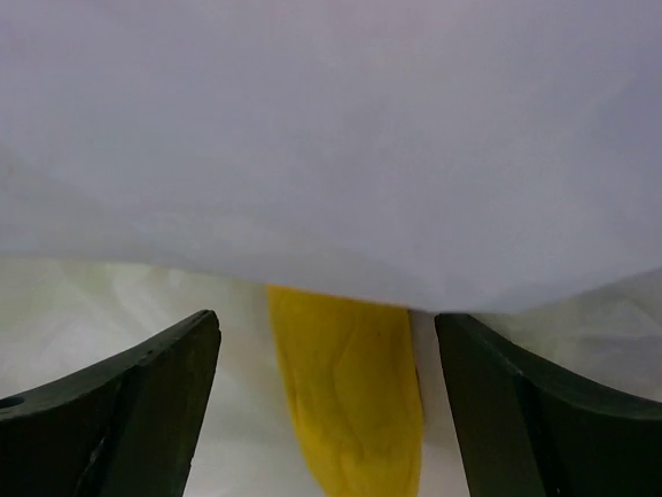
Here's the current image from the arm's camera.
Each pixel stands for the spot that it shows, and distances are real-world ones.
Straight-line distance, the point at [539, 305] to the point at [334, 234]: eight centimetres.
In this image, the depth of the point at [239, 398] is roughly nineteen centimetres.
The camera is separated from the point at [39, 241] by seventeen centimetres.
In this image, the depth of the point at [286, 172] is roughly seventeen centimetres.
